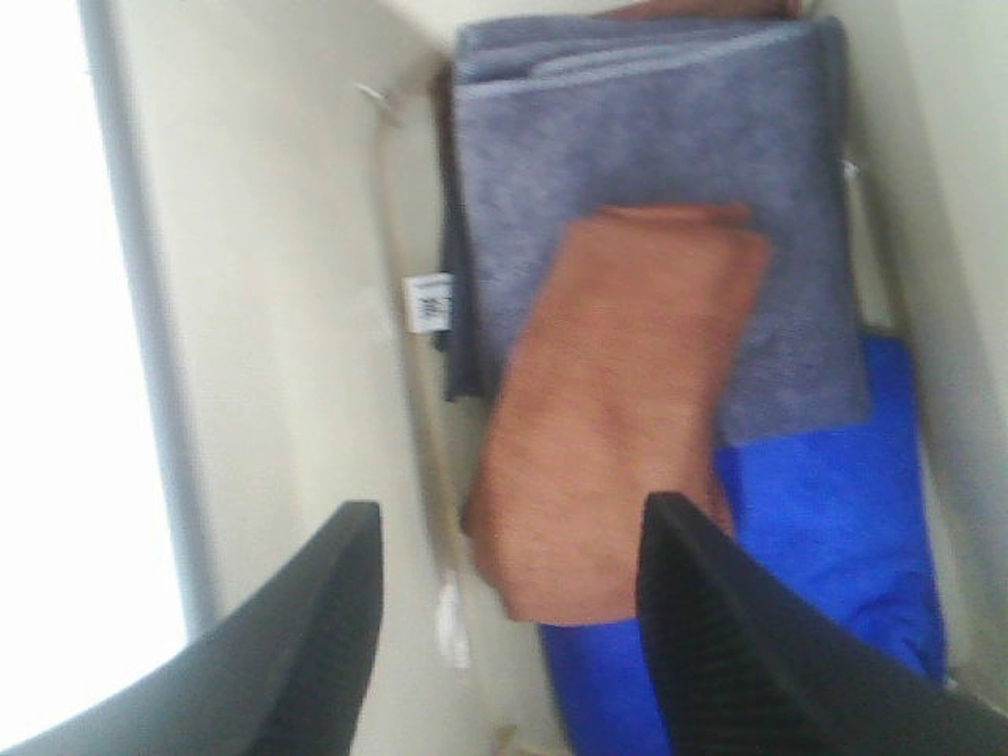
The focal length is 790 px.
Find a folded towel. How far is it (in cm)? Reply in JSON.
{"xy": [621, 380], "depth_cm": 31.7}
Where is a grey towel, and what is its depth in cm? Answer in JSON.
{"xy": [630, 125], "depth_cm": 35.5}
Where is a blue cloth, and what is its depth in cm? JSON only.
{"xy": [833, 518], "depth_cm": 34.6}
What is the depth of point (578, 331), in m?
0.328
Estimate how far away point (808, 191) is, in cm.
34.1
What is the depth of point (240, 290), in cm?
26.1
